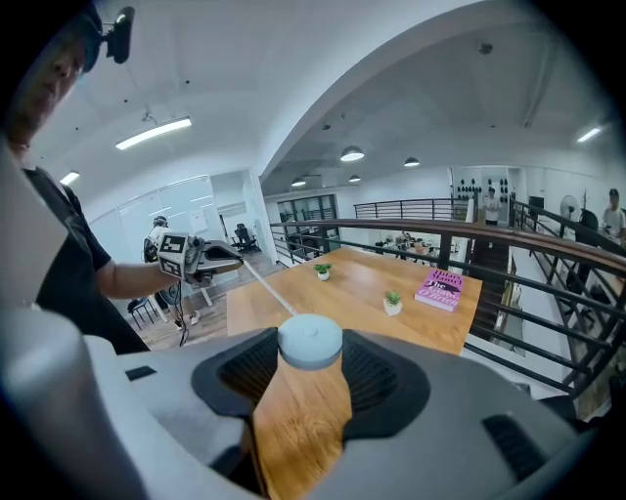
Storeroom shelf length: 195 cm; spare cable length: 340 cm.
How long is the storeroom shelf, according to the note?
195 cm
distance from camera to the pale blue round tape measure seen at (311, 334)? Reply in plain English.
Roughly 0.1 metres.
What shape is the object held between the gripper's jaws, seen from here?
Round, like a disc
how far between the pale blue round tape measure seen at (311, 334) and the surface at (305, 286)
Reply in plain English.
My estimate is 0.7 metres.
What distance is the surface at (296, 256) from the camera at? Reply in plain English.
Close to 3.1 metres.
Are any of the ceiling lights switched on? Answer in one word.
Yes
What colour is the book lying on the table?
The book is pink.
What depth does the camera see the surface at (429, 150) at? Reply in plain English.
The camera is 3.6 metres from the surface at (429, 150).
